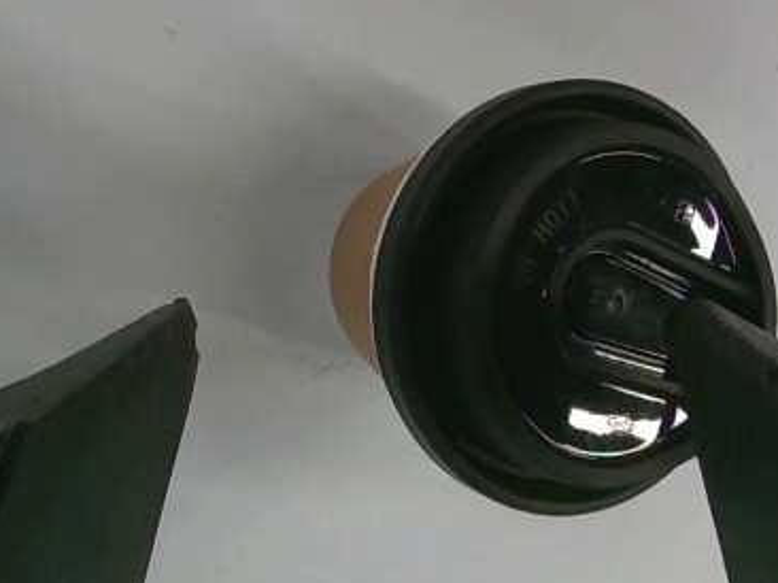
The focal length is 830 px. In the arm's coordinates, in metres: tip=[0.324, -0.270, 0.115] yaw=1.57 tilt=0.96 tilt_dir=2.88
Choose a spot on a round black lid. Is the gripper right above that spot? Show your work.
Round black lid: pixel (574, 209)
Where the gripper would land: (433, 326)
Offset right in the picture ≈ 0.024 m
Offset up in the picture ≈ 0.021 m
Picture right, in the arm's axes = (cos(yaw), sin(yaw)) = (cos(1.57), sin(1.57)) = (0.001, 1.000)
Picture up, in the arm's axes = (-sin(yaw), cos(yaw)) = (-1.000, 0.001)
Move = offset right * picture right + offset up * picture up = 0.024 * (0.001, 1.000) + 0.021 * (-1.000, 0.001) = (-0.021, 0.024) m
Target = tip + move = (0.324, -0.270) + (-0.021, 0.024) = (0.303, -0.246) m
Length of the move = sqrt((-0.021)^2 + 0.024^2) = 0.032 m
Lined up (within 0.02 m)? 0.032 >= 0.02, so no
